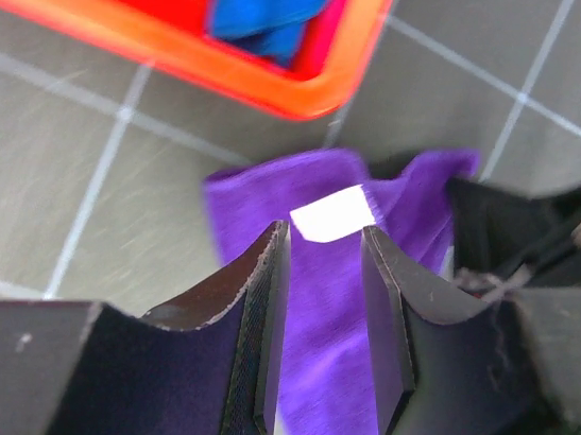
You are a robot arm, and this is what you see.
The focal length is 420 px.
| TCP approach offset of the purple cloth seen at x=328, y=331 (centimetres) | 1.1 |
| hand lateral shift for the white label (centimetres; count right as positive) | +0.3 |
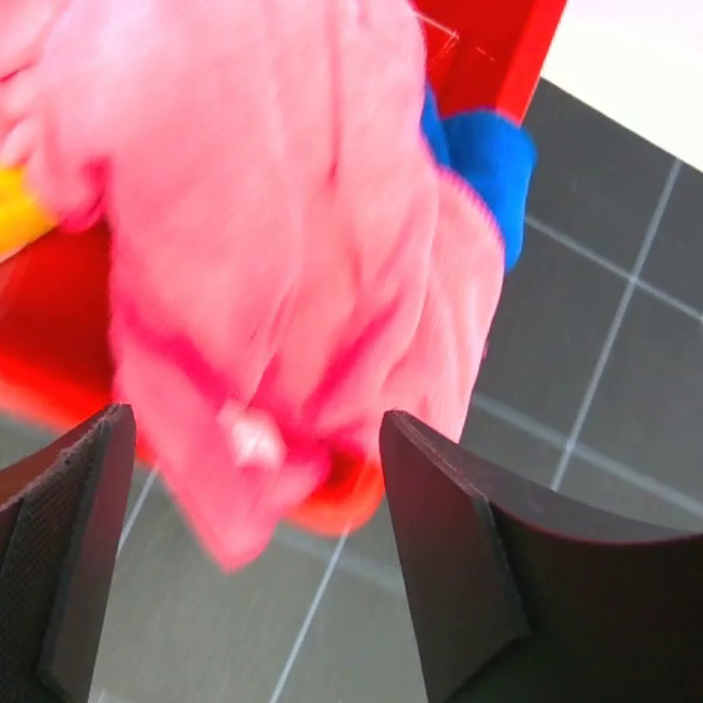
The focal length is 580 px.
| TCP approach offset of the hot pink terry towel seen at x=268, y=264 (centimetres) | 7.8 |
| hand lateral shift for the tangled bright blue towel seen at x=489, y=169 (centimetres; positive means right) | +9.5 |
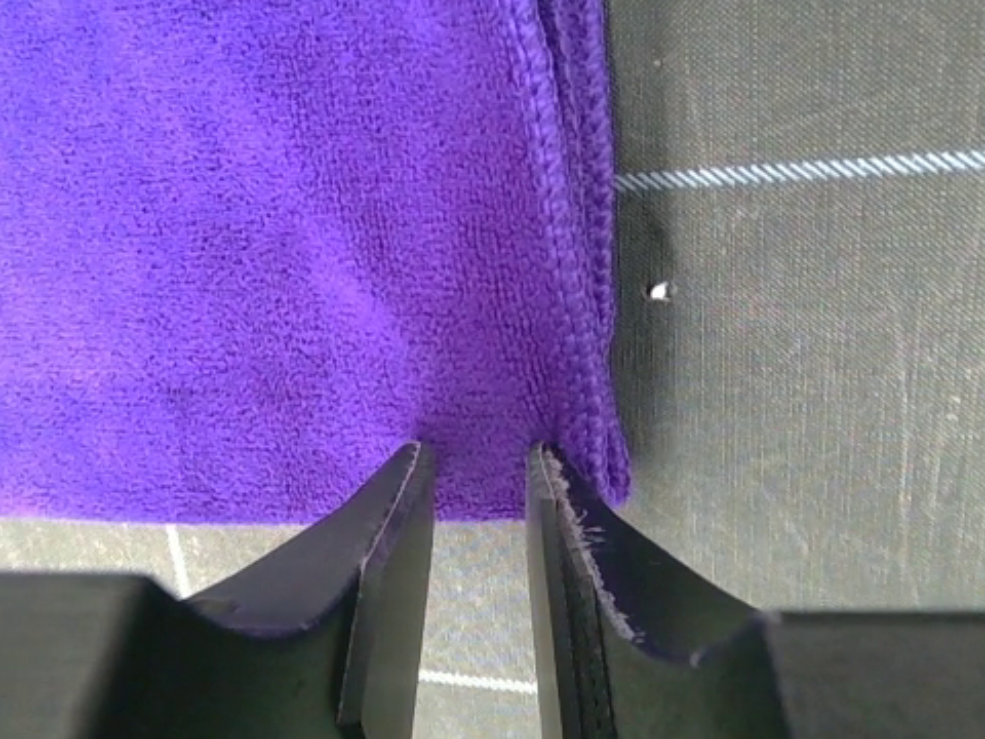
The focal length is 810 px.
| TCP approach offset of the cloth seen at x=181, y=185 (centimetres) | 4.0 |
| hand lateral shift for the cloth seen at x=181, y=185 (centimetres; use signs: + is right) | -5.5 |
